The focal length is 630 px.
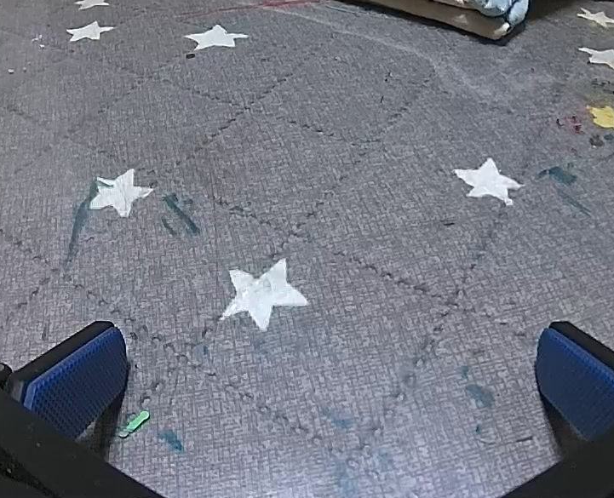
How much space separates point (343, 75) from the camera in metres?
0.261

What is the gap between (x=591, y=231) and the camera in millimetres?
187

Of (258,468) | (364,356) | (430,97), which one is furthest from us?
(430,97)

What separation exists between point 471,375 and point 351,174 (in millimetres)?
87

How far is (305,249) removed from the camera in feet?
0.612

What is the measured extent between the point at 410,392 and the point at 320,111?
0.422 ft

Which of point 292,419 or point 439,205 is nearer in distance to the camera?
point 292,419

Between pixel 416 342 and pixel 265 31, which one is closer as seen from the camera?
pixel 416 342

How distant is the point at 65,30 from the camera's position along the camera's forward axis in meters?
0.308

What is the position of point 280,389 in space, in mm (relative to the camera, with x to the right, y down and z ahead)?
(-6, 34, 151)

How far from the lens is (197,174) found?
0.702 ft

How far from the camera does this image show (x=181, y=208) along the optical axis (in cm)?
20.1

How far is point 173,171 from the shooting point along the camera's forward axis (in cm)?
21.5

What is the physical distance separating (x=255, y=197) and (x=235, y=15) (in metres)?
0.151

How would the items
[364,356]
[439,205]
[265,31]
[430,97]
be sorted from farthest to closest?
[265,31] > [430,97] > [439,205] > [364,356]

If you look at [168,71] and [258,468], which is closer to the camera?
[258,468]

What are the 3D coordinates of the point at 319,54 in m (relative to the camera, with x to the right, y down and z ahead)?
(0.006, -0.088, 0.278)

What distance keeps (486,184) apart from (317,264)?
67 millimetres

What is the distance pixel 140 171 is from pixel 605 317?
15.7 centimetres

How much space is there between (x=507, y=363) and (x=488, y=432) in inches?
0.84

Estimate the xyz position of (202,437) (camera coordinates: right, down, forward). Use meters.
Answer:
(-0.024, 0.044, 0.141)

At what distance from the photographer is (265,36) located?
0.293 m

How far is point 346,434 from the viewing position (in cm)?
14.2
